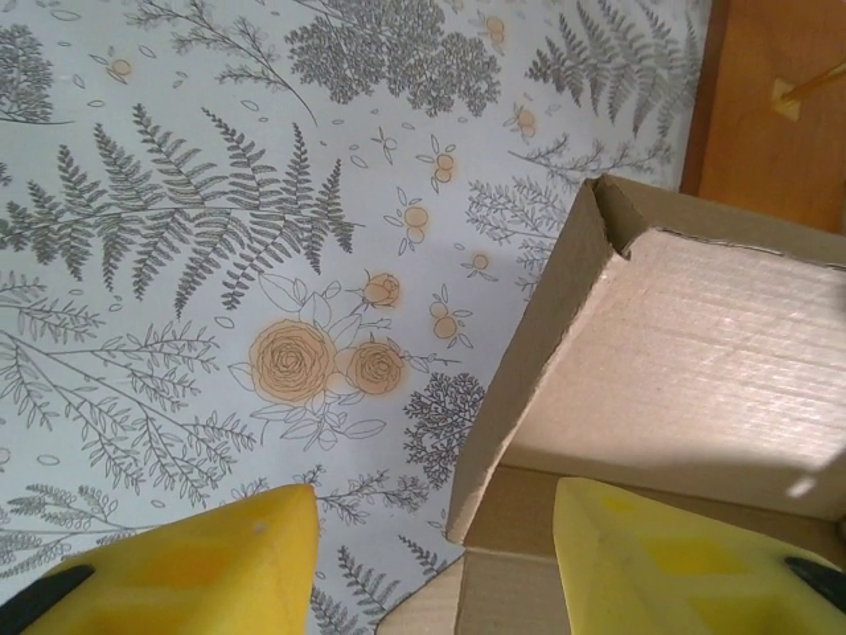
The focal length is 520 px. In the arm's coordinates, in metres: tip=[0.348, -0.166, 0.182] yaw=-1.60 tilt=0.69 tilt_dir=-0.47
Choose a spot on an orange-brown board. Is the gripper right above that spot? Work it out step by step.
Orange-brown board: pixel (756, 159)
Where the gripper would land: (322, 444)
Gap right in the image ≈ 0.275 m
Gap up in the image ≈ 0.174 m
Image right, in the arm's axes = (cos(yaw), sin(yaw)) = (cos(-1.60), sin(-1.60)) = (-0.029, -1.000)
Image up, in the arm's axes = (-sin(yaw), cos(yaw)) = (1.000, -0.029)
Move = gap right · image right + gap up · image up = 0.275 · (-0.029, -1.000) + 0.174 · (1.000, -0.029) = (0.166, -0.280) m
Goal = tip + move = (0.348, -0.166) + (0.166, -0.280) = (0.514, -0.446) m
Length of the move = √(0.166² + (-0.280)²) = 0.326 m
Lined up (within 0.02 m)? 0.326 ≥ 0.02, so no
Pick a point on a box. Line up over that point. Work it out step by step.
Box: pixel (670, 371)
Where the gripper would land: (322, 444)
Gap right in the image ≈ 0.116 m
Gap up in the image ≈ 0.029 m
Image right, in the arm's axes = (cos(yaw), sin(yaw)) = (cos(-1.60), sin(-1.60)) = (-0.029, -1.000)
Image up, in the arm's axes = (-sin(yaw), cos(yaw)) = (1.000, -0.029)
Move = gap right · image right + gap up · image up = 0.116 · (-0.029, -1.000) + 0.029 · (1.000, -0.029) = (0.026, -0.117) m
Goal = tip + move = (0.348, -0.166) + (0.026, -0.117) = (0.374, -0.283) m
Length of the move = √(0.026² + (-0.117)²) = 0.120 m
Lined up to begin with (within 0.02 m)? 0.120 ≥ 0.02, so no
